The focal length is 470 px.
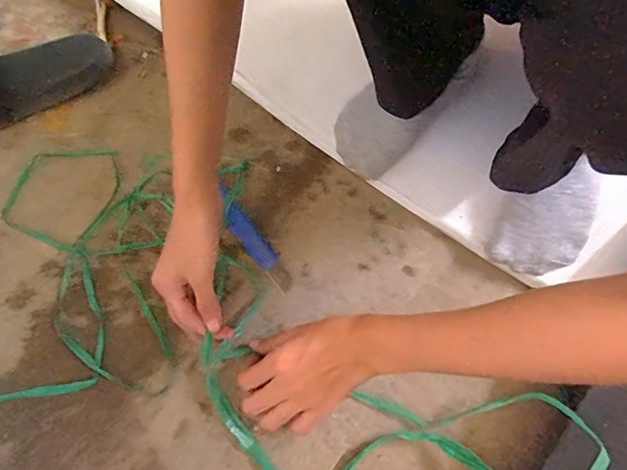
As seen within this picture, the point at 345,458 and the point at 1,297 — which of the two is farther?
the point at 1,297

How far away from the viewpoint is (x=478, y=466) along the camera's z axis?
0.392 metres

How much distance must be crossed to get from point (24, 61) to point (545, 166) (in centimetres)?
64.1

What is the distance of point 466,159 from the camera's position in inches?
19.44

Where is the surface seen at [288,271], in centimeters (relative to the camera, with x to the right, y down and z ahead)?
(-2.7, 3.8, 49.0)

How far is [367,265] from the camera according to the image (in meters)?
0.497

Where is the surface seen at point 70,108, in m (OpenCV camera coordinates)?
(-0.311, -0.162, 0.576)

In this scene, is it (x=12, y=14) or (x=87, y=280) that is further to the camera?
(x=12, y=14)

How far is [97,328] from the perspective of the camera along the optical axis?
1.511 ft

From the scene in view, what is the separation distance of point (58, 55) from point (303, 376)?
21.58 inches

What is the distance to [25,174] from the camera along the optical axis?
0.533 m

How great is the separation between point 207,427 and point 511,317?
282 millimetres

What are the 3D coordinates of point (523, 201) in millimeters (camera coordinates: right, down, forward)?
(203, -33, 459)

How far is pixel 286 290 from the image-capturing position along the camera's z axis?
481mm

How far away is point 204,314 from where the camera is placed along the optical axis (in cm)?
39.6

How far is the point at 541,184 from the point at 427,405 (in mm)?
223

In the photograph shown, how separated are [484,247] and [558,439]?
0.586ft

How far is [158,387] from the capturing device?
0.437 m

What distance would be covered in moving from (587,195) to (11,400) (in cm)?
57.1

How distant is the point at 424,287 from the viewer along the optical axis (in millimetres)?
485

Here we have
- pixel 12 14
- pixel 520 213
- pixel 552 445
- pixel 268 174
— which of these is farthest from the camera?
pixel 12 14

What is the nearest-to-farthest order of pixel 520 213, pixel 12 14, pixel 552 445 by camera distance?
pixel 552 445, pixel 520 213, pixel 12 14

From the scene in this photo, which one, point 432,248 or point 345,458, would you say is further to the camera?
point 432,248
